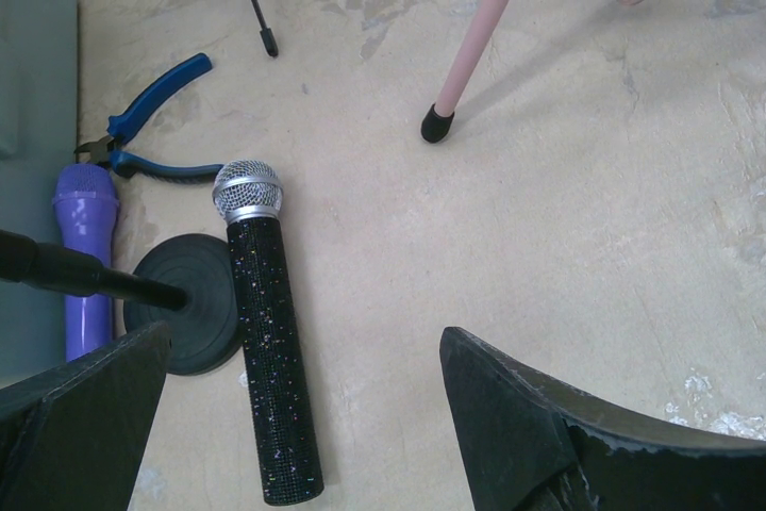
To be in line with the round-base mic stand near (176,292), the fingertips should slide 10 cm to the left.
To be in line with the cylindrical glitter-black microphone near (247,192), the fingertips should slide 5 cm to the left.
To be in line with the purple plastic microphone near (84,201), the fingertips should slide 18 cm to the left.
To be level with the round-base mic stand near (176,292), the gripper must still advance 12 cm.
